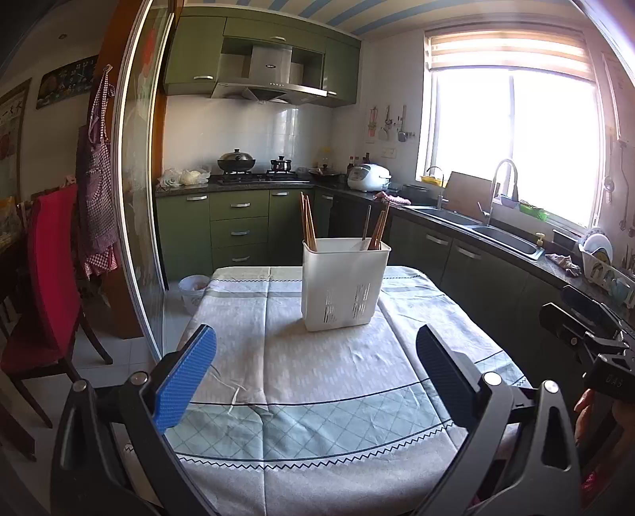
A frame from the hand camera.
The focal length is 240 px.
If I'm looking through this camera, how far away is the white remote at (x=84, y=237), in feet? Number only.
Not visible.
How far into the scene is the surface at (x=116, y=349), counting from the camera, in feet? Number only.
3.4
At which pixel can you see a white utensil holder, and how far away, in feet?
(x=342, y=284), 1.3 feet
